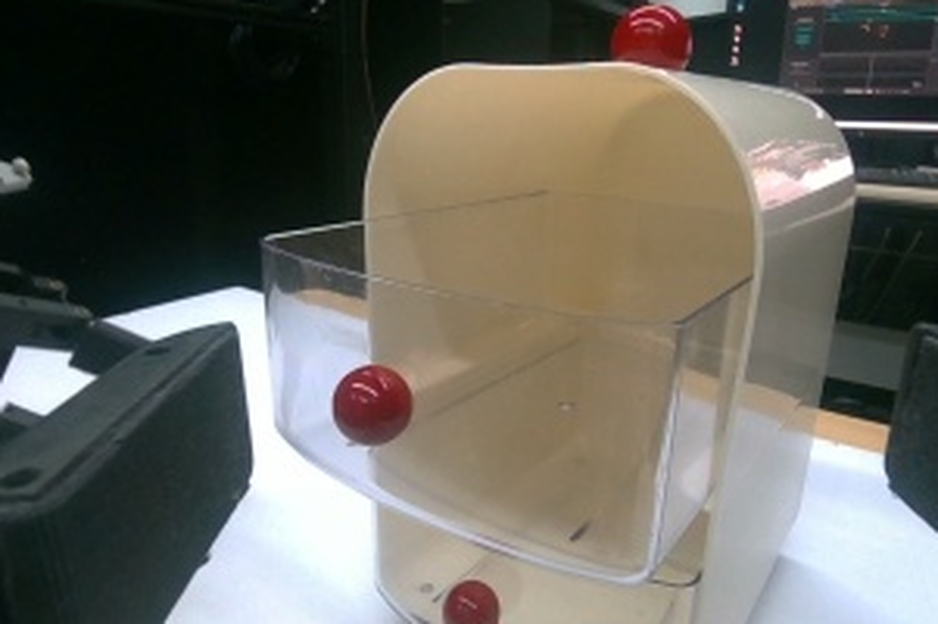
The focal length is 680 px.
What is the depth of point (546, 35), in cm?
160.3
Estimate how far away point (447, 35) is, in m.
1.73
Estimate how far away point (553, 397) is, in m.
0.14
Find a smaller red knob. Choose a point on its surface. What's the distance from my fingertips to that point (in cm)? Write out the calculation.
Where the fingertips would meet: pixel (546, 342), depth: about 11.2 cm
Smaller red knob: pixel (369, 400), depth: about 14.4 cm
Ahead = object depth - fingertip depth = 14.4 - 11.2 = 3.2 cm
Right of the fingertips: about -3.5 cm
Down from the fingertips: about 1.4 cm
Distance = sqrt(ahead^2 + right^2 + down^2) = sqrt(3.2^2 + (-3.5)^2 + 1.4^2) = 4.9 cm
